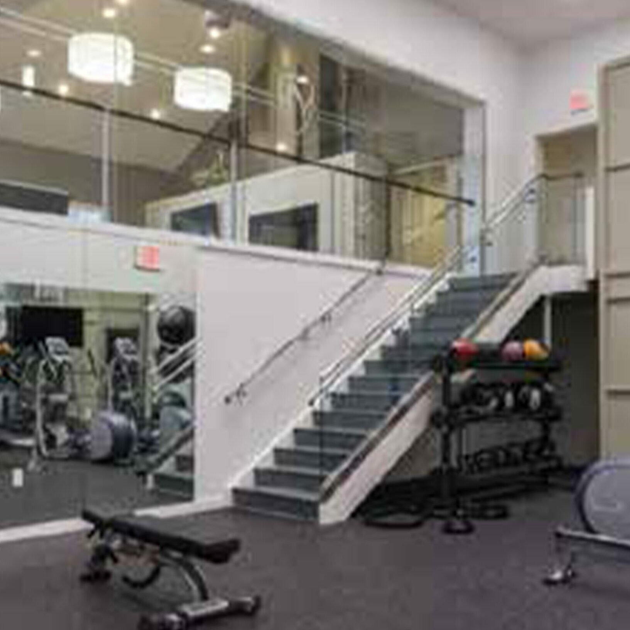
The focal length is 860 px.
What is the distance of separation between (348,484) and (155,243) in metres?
2.62

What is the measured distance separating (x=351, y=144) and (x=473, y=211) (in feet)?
6.12

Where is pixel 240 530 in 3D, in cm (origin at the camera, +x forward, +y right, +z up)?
(678, -58, -170)

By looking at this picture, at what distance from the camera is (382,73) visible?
9.92 meters

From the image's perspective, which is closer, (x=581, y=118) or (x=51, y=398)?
(x=51, y=398)

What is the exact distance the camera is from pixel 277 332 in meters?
8.25

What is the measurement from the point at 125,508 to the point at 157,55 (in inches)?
164

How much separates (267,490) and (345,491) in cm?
76

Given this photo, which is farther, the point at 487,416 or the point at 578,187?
the point at 578,187

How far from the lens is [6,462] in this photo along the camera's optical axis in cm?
684

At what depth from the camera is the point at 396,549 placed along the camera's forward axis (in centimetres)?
618

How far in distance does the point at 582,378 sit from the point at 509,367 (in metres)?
2.92

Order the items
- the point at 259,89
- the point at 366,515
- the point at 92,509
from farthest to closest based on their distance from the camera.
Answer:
the point at 259,89 → the point at 366,515 → the point at 92,509

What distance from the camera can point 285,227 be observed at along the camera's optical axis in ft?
29.5

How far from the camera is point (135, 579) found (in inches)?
204

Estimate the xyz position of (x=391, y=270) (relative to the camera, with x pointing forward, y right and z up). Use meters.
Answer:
(9.49, 0.85, 0.50)

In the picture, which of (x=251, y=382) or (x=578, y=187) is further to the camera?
(x=578, y=187)

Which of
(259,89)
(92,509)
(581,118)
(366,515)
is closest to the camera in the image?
(92,509)

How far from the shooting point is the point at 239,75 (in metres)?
8.79

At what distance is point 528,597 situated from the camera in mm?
4985

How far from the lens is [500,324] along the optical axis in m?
8.82

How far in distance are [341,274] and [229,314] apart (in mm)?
1535

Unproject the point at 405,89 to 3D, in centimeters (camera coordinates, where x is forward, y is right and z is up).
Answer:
(1080, 114, 283)
